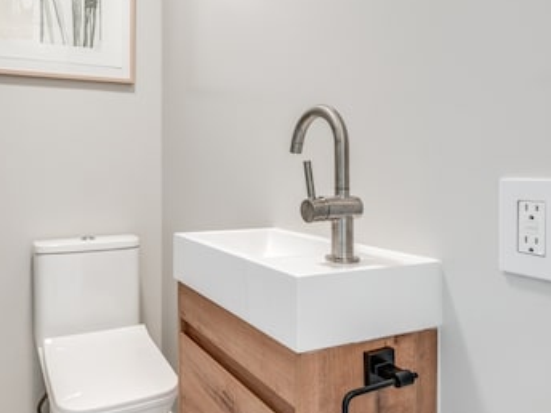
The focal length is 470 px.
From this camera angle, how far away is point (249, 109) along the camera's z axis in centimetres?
134

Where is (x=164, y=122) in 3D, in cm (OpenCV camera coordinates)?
(-48, -36, 195)

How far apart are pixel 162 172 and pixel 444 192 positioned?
4.60 ft

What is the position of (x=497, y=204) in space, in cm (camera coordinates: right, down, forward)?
(30, -1, 72)

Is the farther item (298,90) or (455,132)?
(298,90)

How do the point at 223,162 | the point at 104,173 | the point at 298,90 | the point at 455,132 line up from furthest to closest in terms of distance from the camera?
the point at 104,173, the point at 223,162, the point at 298,90, the point at 455,132

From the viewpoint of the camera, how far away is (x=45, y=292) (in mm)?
1629

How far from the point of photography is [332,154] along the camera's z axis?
40.2 inches

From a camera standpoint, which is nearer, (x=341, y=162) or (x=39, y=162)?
(x=341, y=162)

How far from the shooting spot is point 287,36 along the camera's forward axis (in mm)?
1147

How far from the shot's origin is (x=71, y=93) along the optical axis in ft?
5.81

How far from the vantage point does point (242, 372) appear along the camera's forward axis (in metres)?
0.86

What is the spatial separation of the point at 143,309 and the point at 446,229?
4.94ft

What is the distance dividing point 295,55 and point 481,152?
54 cm

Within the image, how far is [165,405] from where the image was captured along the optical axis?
1328 millimetres

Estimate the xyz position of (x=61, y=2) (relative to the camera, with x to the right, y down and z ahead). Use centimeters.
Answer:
(-84, -80, 171)

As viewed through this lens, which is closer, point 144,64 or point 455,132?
point 455,132

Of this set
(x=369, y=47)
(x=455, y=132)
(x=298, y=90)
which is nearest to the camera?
(x=455, y=132)

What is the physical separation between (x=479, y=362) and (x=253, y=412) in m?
0.35

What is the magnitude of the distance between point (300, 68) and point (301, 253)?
43 cm

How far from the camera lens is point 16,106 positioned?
1666 millimetres

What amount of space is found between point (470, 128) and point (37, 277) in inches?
59.2

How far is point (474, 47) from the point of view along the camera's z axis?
74 cm
